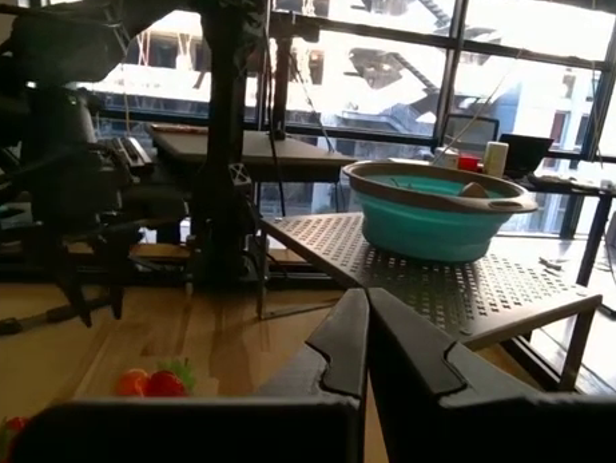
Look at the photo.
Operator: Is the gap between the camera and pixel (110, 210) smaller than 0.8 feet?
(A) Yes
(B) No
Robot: (B) No
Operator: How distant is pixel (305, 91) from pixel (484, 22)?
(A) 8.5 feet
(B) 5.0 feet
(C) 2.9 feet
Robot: (B) 5.0 feet
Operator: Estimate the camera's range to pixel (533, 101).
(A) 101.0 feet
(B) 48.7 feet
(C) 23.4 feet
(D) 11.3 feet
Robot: (D) 11.3 feet
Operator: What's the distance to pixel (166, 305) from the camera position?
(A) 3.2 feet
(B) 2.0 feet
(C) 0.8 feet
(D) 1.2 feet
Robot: (B) 2.0 feet
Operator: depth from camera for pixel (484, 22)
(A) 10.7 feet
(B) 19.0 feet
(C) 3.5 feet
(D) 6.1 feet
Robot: (A) 10.7 feet
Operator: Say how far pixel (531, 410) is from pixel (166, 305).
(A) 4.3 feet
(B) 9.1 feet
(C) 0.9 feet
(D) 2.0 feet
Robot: (D) 2.0 feet
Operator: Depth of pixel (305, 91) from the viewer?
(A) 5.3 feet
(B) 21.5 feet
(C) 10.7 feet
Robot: (C) 10.7 feet
